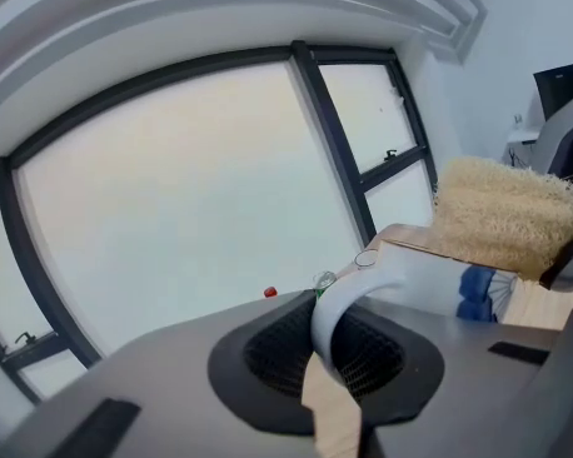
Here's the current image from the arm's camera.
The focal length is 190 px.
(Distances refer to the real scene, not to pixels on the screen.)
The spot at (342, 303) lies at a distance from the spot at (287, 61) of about one thousand one hundred ninety-one millimetres.
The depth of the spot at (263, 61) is seven hundred sixty-three millimetres.
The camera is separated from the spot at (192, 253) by eight hundred six millimetres.
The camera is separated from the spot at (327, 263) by one thousand fifty millimetres.
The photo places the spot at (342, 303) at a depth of eighty-five millimetres.
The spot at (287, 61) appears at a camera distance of eight hundred eight millimetres.
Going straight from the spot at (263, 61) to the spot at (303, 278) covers one thousand one hundred sixty-five millimetres.
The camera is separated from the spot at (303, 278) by one thousand three millimetres.
